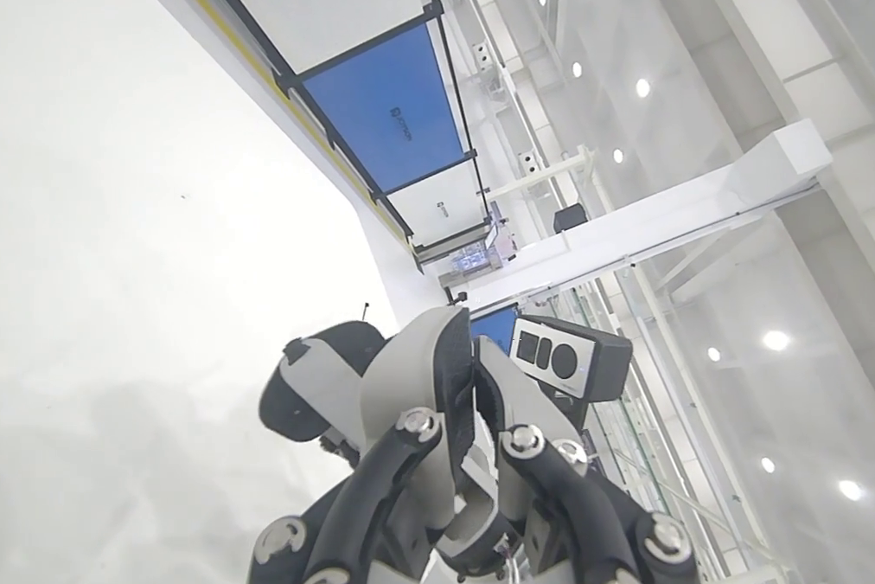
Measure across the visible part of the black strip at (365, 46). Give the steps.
Physical size ≈ 70.1 cm
Opposite edges: (304, 80), (442, 5)
Size in the image = √((442 - 304)² + (80 - 5)²) = 157 px
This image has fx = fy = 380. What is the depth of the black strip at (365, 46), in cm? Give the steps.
Depth = focal length × physical size / size in the image = 380 × 70.1 / 157 = 169.7 cm
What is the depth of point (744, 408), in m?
4.01
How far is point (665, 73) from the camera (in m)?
3.64
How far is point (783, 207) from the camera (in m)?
3.09
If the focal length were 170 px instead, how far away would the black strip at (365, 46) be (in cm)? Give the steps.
Depth = focal length × physical size / size in the image = 170 × 70.1 / 157 = 75.9 cm
